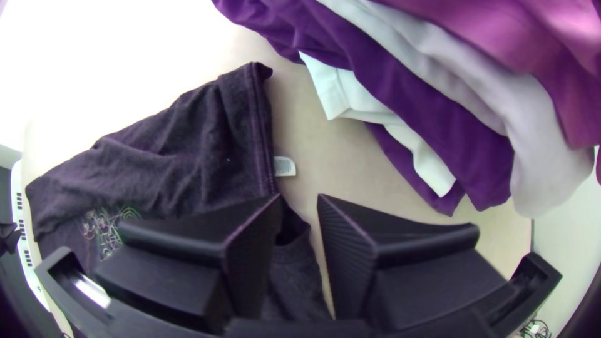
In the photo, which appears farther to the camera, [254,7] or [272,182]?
[272,182]

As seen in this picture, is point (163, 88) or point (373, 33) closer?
point (373, 33)

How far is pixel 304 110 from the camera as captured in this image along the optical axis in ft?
0.633

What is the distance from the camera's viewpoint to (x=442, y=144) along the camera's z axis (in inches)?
4.67

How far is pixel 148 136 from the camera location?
0.568 ft

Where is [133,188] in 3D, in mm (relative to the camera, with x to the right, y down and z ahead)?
(-166, 45, 162)

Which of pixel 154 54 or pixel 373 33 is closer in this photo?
pixel 373 33

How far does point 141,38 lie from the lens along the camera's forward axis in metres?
0.226

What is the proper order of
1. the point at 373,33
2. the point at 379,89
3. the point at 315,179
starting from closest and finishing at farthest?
the point at 373,33, the point at 379,89, the point at 315,179

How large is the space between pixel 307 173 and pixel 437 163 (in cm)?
10.9

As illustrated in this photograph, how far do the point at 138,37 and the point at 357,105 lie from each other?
1.081 feet

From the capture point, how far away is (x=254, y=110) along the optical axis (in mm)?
168

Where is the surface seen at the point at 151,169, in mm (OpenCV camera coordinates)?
(-140, 24, 166)

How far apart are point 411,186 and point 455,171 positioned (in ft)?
0.174

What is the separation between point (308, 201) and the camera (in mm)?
175

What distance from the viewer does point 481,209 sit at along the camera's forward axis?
0.383ft

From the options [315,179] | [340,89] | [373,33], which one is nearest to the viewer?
[373,33]

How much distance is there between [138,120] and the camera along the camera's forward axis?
0.646ft

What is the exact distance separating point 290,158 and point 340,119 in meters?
0.057

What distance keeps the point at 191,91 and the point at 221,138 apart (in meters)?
0.059

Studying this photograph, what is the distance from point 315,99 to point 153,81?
19.5cm

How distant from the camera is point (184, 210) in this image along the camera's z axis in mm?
159

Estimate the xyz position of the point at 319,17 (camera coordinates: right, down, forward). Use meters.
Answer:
(0.010, -0.067, 0.100)
